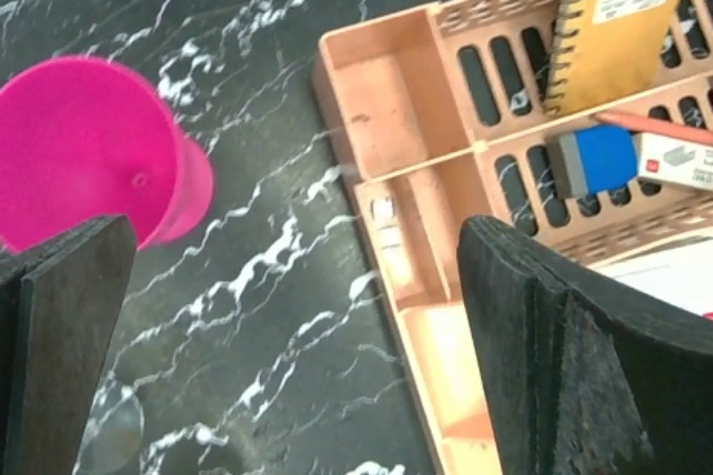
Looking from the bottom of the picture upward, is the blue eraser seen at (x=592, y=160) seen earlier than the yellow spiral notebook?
Yes
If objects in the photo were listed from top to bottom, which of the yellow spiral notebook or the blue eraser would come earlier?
The yellow spiral notebook
